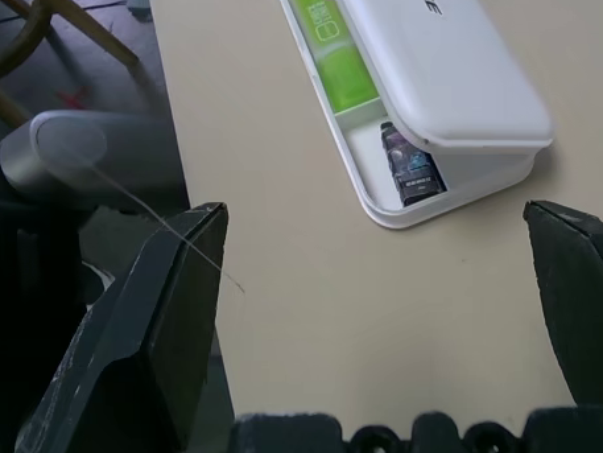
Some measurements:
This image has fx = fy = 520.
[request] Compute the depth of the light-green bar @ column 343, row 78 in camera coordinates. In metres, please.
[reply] 0.260 metres
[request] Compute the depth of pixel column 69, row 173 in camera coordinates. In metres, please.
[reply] 0.433 metres
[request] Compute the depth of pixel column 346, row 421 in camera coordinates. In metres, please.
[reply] 0.221 metres
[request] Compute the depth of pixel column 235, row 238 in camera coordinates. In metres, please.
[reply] 0.261 metres
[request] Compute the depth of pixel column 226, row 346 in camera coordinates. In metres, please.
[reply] 0.244 metres
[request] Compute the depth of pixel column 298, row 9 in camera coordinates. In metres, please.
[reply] 0.287 metres
